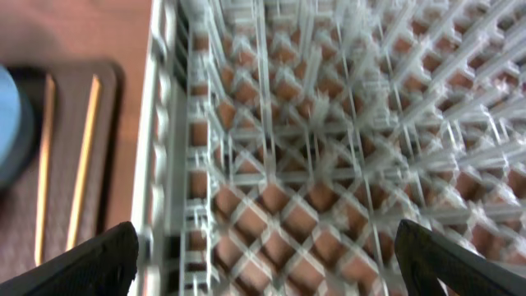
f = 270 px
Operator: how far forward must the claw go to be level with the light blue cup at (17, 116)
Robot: About 8.4 in
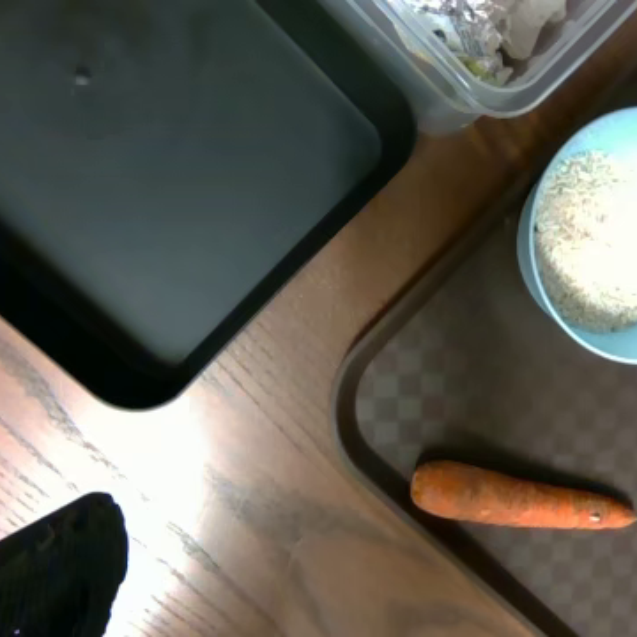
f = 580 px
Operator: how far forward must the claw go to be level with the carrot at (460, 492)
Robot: About 5.7 in
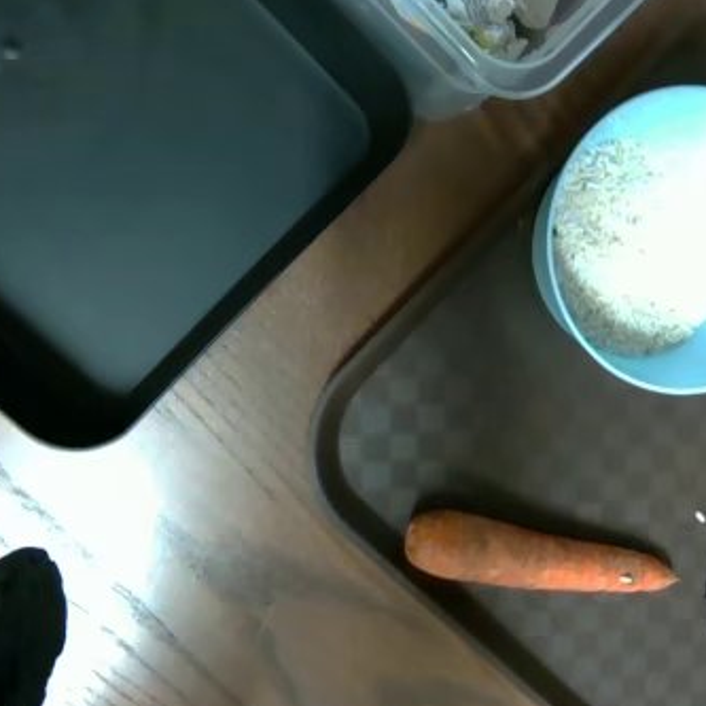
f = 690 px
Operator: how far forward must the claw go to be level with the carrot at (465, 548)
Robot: About 5.7 in
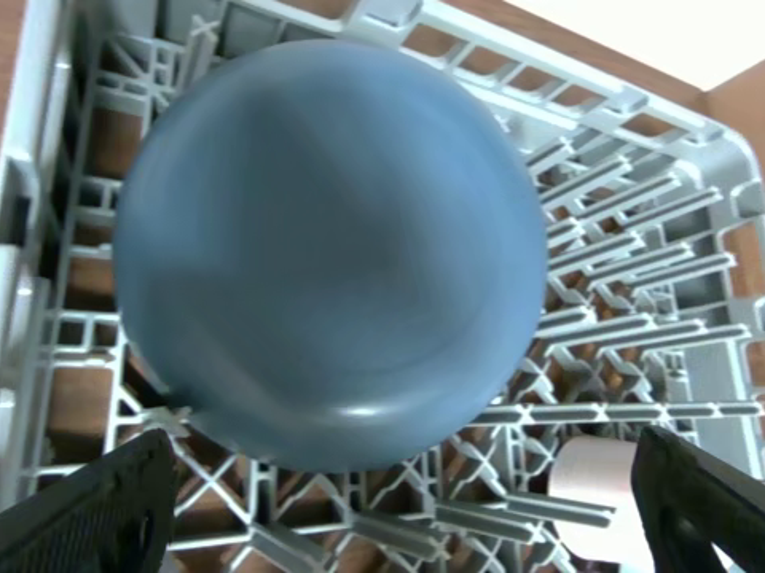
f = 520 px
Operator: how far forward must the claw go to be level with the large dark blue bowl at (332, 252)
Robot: About 4.5 in
